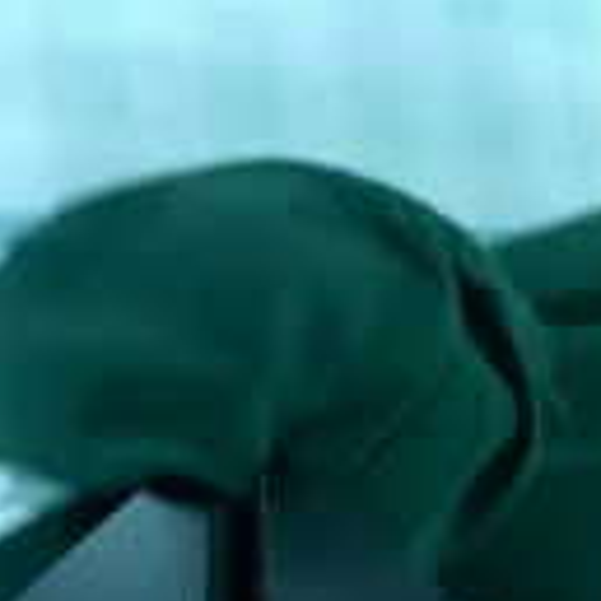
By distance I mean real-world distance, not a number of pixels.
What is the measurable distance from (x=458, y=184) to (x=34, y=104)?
0.220 metres

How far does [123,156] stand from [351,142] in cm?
12.1

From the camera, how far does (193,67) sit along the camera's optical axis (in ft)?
1.617

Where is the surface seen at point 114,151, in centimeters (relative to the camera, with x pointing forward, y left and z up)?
(45.9, 7.7, 6.2)

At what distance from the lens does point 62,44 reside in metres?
0.460

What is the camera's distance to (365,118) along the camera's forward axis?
540 mm

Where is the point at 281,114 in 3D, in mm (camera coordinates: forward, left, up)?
(513, 9, 85)

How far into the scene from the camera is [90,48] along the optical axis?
467 millimetres

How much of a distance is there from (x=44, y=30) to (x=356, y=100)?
0.157 meters

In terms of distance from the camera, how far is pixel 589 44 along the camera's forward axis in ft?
2.121

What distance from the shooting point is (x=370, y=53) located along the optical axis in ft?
1.814

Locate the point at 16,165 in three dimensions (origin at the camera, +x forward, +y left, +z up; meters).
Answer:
(0.433, 0.111, 0.053)

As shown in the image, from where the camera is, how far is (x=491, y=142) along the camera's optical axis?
1.913ft

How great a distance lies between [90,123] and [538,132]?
260mm

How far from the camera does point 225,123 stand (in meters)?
0.495

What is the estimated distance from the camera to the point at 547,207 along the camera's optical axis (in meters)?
0.595

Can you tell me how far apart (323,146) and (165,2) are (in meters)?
0.097
